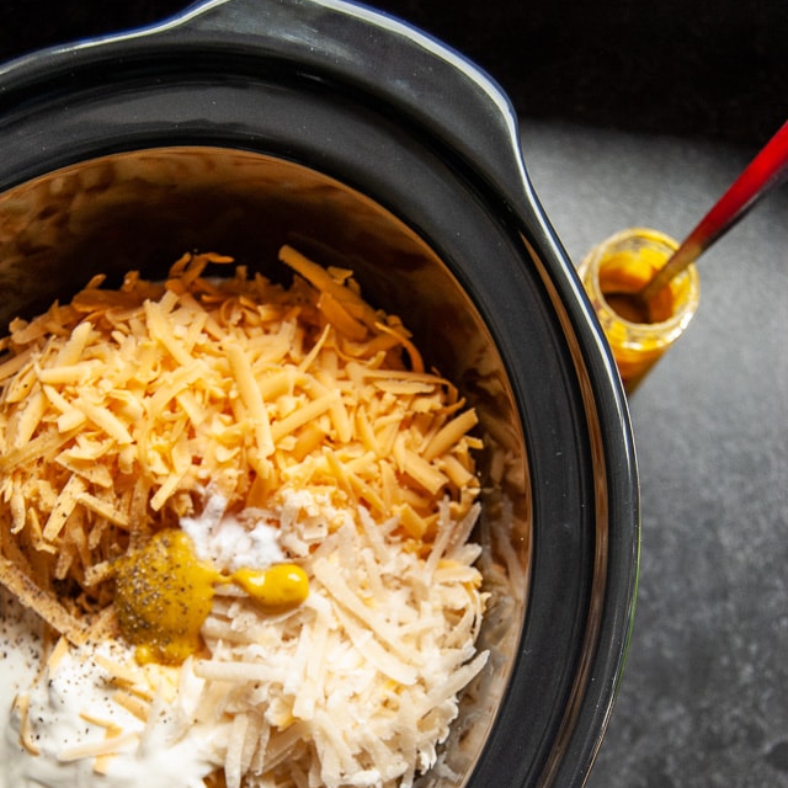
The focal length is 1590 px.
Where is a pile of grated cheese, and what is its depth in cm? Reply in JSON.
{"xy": [281, 459], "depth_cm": 52.9}
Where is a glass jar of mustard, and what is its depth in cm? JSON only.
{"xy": [623, 305], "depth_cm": 60.9}
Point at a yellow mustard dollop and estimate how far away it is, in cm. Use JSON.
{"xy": [186, 595], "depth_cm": 53.3}
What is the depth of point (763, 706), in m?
0.603
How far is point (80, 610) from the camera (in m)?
0.554
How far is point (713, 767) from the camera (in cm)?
60.0
